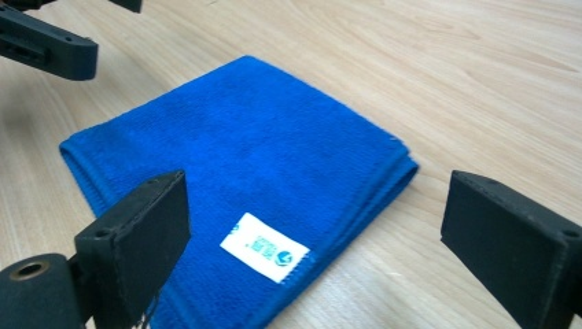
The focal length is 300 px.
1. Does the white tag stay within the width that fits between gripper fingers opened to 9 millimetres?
no
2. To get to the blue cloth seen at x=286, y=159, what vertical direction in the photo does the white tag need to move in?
up
